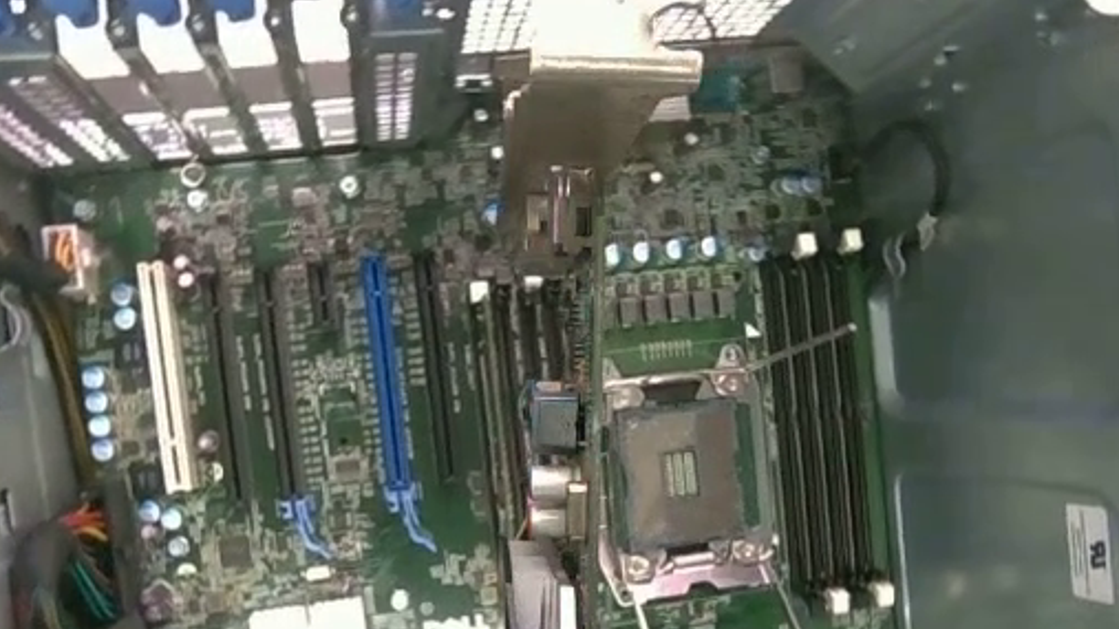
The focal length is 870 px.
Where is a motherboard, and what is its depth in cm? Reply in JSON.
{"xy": [325, 367], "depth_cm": 34.2}
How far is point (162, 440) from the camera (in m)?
0.33
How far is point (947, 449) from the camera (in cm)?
33.4
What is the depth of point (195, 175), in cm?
33.4
